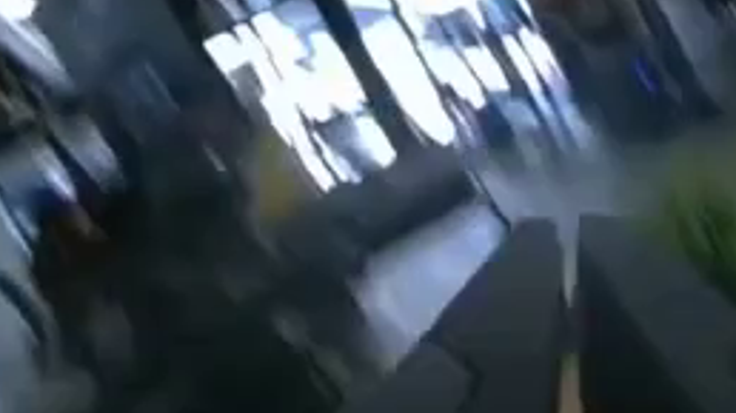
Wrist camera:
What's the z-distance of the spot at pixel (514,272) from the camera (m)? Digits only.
0.09
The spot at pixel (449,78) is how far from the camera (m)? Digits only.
4.07
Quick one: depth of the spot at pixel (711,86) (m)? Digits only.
4.12
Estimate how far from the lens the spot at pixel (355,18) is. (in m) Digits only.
3.99
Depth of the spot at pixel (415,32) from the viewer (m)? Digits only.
4.04
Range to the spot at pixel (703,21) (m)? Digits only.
4.07
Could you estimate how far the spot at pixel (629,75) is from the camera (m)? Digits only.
4.15
